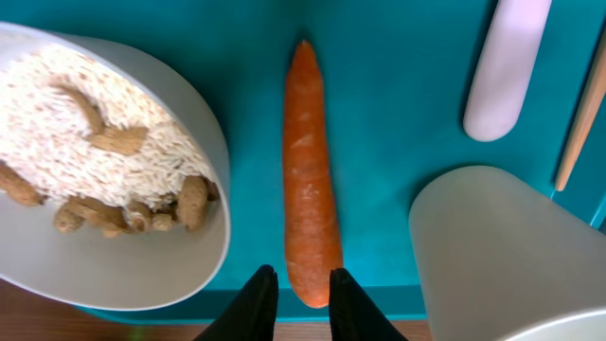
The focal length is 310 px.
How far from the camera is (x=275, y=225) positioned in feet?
0.572

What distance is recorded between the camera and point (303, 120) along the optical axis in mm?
122

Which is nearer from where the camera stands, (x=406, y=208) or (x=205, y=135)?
(x=205, y=135)

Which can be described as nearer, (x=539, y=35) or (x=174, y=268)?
(x=539, y=35)

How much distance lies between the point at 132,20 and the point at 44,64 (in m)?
0.036

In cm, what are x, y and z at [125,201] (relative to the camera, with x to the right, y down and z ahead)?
(-8.4, 1.4, 14.3)

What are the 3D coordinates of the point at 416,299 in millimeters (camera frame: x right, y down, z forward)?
(71, 81, 192)

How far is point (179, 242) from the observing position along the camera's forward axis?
0.152 metres

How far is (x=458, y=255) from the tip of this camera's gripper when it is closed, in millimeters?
58

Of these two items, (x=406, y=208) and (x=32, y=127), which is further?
(x=406, y=208)

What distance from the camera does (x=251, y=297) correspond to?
0.071 meters

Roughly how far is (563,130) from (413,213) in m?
0.076

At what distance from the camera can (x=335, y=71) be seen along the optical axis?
0.421 feet

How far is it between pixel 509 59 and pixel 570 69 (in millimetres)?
32

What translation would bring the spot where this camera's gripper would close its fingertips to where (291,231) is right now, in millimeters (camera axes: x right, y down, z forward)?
(-5, -5, 51)

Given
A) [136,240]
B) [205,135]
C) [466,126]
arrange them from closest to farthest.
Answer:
[205,135] → [466,126] → [136,240]

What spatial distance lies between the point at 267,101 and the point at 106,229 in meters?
0.099

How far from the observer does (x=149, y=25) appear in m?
0.122

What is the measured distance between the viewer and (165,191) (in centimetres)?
14.1

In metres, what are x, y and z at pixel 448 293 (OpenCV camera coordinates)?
(0.049, 0.041, 0.104)

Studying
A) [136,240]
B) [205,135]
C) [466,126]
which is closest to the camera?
[205,135]

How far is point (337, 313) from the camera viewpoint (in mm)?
80

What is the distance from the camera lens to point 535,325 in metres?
0.075

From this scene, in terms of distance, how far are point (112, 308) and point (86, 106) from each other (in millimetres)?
89

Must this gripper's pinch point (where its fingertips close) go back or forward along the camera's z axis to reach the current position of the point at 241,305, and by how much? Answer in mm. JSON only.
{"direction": "back", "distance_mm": 28}

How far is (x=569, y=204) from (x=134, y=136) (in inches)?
8.10

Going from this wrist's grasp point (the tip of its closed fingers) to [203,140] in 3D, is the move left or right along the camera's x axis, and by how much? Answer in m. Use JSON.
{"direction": "left", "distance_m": 0.033}
